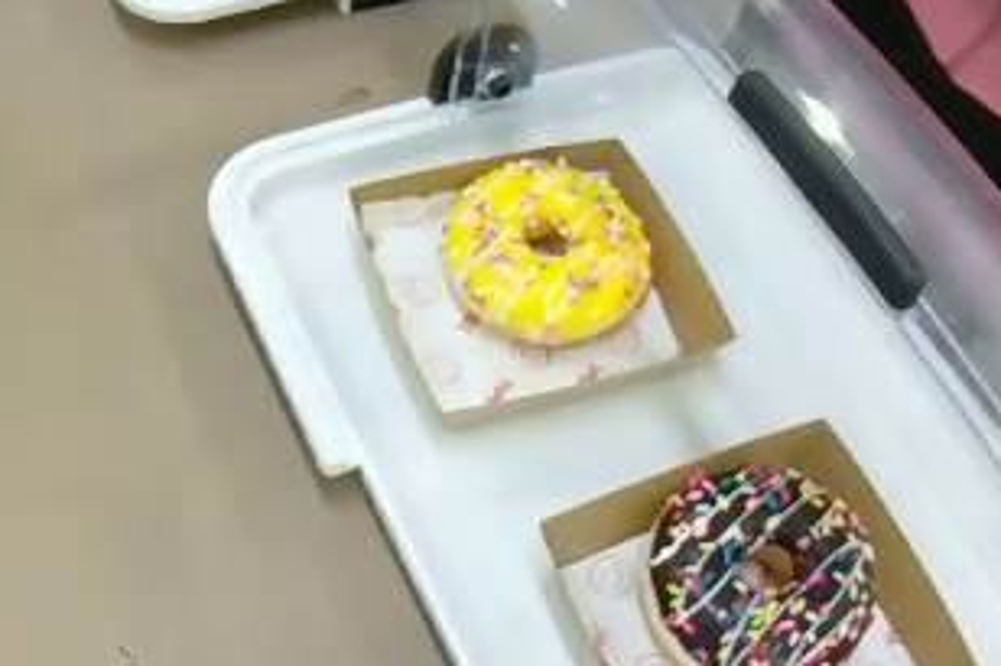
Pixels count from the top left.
- Is the yellow donut at (547, 248)'s width bigger than 20cm? Write 1 for yes and 0 for no.
- 0
- The yellow donut at (547, 248) and the sprinkled dark donut at (762, 563): which is further from the camera?
- The yellow donut.
- How far is the cardboard tray at (814, 449) from me, looking through this camera in cm?
- 49.3cm.
